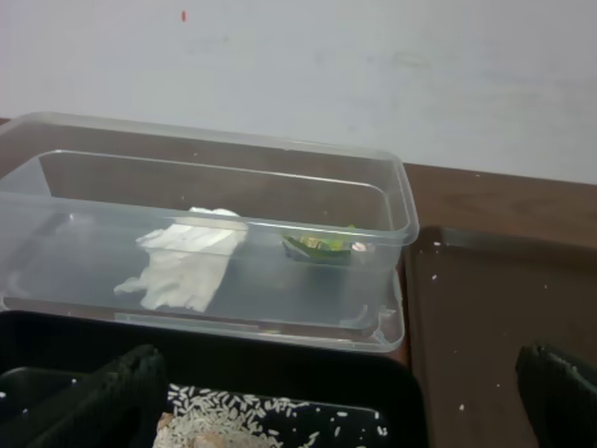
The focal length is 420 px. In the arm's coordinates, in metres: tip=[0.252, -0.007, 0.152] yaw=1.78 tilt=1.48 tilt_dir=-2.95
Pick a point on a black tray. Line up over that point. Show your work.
Black tray: pixel (21, 354)
Going straight down, the gripper lands: below the picture
Offset right in the picture: about -0.181 m
Offset up in the picture: about 0.114 m
Picture right, in the arm's axes = (cos(yaw), sin(yaw)) = (cos(1.78), sin(1.78)) = (-0.208, 0.978)
Picture up, in the arm's axes = (-sin(yaw), cos(yaw)) = (-0.978, -0.208)
Move = offset right * picture right + offset up * picture up = -0.181 * (-0.208, 0.978) + 0.114 * (-0.978, -0.208) = (-0.074, -0.201) m
Goal = tip + move = (0.252, -0.007) + (-0.074, -0.201) = (0.178, -0.208) m
Length of the move = sqrt((-0.074)^2 + (-0.201)^2) = 0.214 m
Lined up before the move (within 0.02 m)? 0.214 >= 0.02, so no
